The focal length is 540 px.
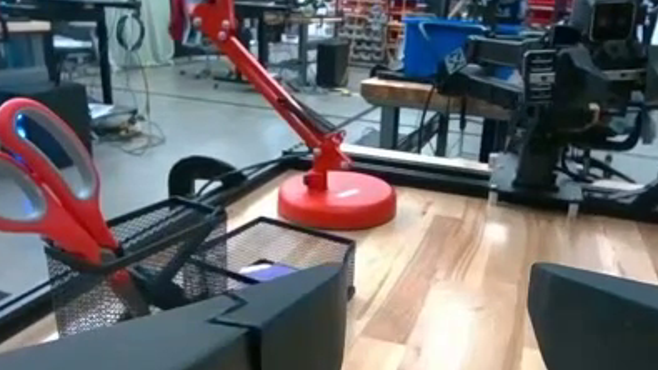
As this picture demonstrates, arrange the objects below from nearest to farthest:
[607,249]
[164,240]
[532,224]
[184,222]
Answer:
1. [164,240]
2. [184,222]
3. [607,249]
4. [532,224]

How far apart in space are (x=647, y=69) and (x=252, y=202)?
1.573 ft

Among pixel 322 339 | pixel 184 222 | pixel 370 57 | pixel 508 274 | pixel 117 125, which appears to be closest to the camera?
pixel 322 339

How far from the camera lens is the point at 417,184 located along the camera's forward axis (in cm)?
78.3

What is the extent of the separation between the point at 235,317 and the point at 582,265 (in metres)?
0.564

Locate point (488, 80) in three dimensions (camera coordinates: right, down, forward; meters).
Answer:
(0.244, -0.159, 0.803)

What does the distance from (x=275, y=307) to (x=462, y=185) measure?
2.346ft

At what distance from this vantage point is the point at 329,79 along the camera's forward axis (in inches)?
201.93

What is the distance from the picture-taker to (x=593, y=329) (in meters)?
0.080

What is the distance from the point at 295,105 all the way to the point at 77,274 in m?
0.391

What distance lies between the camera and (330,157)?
66.0cm

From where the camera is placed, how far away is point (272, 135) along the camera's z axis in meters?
4.230

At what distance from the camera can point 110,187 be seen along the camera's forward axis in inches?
122.30

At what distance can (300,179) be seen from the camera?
0.714 m

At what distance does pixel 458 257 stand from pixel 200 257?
11.49 inches

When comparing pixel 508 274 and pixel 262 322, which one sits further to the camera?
pixel 508 274

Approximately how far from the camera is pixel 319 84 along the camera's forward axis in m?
5.208

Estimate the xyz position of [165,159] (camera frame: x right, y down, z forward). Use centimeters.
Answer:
(-102.6, -16.2, 360.6)

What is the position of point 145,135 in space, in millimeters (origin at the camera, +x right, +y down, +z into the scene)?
(-1306, -353, 4105)

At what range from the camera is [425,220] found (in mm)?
664

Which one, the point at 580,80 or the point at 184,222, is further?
the point at 580,80

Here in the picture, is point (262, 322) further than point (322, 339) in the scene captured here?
No

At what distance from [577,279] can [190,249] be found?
317 mm
